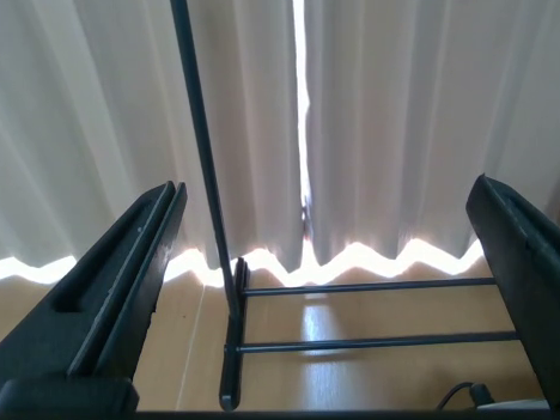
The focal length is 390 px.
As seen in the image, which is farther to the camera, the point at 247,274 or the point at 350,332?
the point at 247,274

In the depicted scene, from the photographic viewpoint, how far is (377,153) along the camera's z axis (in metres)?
0.883

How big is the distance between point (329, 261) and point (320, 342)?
9.43 inches

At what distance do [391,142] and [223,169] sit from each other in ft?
1.274

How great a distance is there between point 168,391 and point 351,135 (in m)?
0.683

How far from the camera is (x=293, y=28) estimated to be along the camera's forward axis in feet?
2.327

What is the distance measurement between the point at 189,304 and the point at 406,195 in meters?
0.614

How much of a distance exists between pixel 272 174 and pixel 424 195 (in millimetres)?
384

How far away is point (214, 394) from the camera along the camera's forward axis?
0.835 meters

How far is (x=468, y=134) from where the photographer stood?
0.840 metres

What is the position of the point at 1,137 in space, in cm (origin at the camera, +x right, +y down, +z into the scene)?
(-60.7, -16.0, 87.9)

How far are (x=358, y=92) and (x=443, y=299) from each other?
0.558m

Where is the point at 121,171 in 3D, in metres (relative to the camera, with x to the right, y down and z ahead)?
(-0.363, -0.089, 0.917)

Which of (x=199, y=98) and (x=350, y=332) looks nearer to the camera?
(x=199, y=98)

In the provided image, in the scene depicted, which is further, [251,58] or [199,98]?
[251,58]

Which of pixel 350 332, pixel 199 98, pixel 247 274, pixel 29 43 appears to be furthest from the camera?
pixel 247 274

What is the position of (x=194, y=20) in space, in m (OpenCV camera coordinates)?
(-0.155, -0.344, 0.716)

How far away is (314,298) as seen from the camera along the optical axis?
3.333ft

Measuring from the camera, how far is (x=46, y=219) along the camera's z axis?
3.385 ft

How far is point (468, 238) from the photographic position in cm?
100.8

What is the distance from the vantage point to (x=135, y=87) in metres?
0.807

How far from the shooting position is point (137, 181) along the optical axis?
36.70 inches

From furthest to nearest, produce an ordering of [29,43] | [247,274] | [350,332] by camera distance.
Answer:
[247,274] → [350,332] → [29,43]
